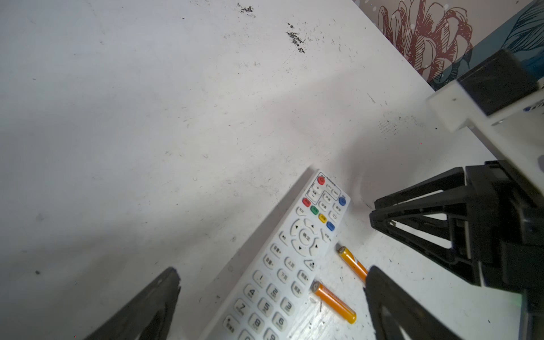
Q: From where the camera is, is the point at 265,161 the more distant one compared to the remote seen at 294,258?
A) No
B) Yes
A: B
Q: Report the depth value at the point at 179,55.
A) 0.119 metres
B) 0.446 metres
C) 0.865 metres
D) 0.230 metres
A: D
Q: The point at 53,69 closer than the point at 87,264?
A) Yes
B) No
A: B
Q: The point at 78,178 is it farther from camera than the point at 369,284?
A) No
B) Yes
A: B
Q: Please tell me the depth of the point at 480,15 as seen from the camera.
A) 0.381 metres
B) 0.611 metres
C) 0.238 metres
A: A
